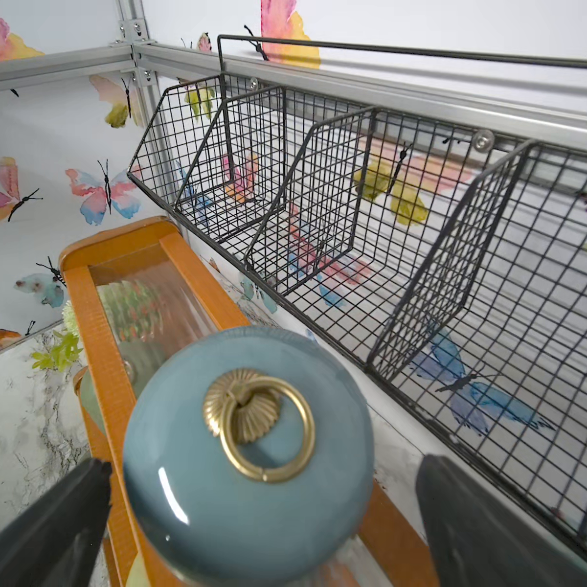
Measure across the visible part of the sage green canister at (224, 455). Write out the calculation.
Real span ≈ 7.2 cm
Opposite edges: (123, 456), (372, 454)
Span in pixels = √((372 - 123)² + (456 - 454)²) = 249 px
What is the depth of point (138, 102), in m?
0.618
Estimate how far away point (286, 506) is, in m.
0.080
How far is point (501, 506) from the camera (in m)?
0.071
